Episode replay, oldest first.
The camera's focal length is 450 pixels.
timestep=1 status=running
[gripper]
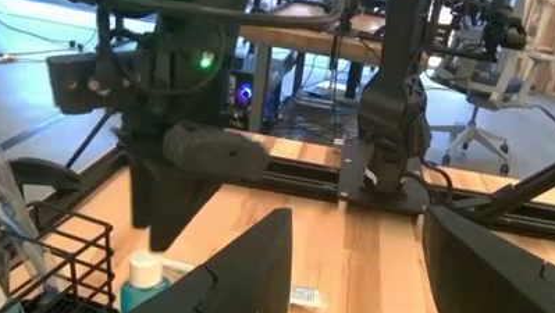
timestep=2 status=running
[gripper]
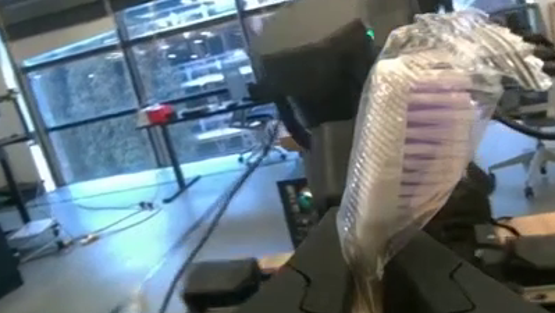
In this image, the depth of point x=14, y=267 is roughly 334 cm.
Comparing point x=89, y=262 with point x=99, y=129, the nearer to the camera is point x=89, y=262.
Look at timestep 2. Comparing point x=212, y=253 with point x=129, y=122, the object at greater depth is point x=129, y=122.
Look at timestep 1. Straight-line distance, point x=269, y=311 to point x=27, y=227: 30 cm.
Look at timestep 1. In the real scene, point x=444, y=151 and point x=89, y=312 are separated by 304 cm, point to point.
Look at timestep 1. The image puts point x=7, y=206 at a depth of 31 cm.
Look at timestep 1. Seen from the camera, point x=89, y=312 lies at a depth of 38 cm.
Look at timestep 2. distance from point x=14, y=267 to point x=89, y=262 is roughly 48 cm
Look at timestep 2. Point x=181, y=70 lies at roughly 480 cm from the camera.
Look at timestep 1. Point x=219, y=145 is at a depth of 25 cm.
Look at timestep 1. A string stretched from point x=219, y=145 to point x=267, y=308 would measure 18 cm.
